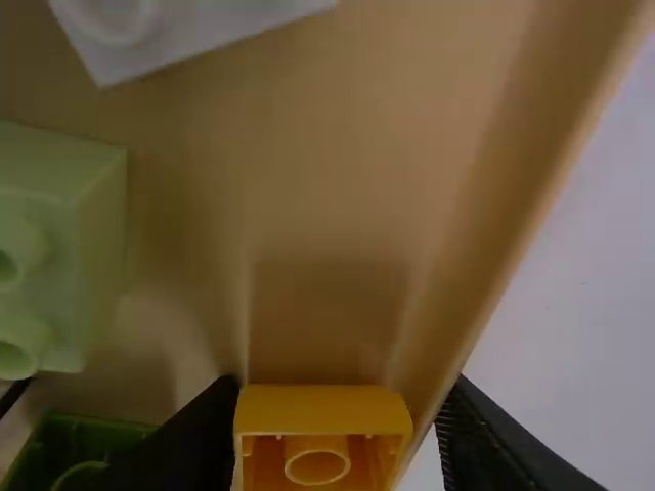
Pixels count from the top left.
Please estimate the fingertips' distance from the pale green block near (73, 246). ~0.07 m
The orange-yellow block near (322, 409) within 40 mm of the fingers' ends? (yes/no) yes
